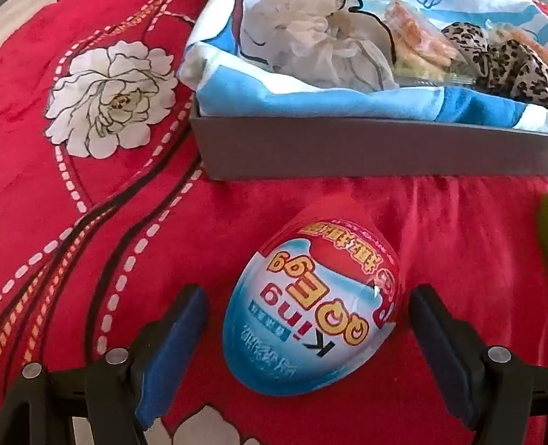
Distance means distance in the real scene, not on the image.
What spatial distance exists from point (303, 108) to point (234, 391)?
10.3 cm

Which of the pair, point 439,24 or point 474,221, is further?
point 439,24

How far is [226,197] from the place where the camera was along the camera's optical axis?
0.474ft

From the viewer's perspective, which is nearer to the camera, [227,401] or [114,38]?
[227,401]

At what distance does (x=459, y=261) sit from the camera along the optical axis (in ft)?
0.408

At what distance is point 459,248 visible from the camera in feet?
0.418

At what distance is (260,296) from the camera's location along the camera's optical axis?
92 mm

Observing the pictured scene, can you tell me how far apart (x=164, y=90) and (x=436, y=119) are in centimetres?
14.9

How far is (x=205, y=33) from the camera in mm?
134

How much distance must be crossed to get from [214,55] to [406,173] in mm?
101

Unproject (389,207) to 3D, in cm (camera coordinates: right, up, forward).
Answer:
(5.1, 0.6, 13.9)

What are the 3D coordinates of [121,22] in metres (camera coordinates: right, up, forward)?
(-0.126, 0.153, 0.203)

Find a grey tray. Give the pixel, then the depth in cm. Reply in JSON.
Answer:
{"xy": [412, 152], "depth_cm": 13.1}

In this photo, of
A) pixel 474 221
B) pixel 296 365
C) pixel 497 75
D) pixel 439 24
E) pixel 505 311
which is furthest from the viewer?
pixel 439 24

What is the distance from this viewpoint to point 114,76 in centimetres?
17.1

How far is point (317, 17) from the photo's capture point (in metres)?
0.159

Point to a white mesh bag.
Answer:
(317, 35)

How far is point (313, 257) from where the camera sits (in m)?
0.092

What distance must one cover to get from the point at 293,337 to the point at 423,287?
0.052 meters
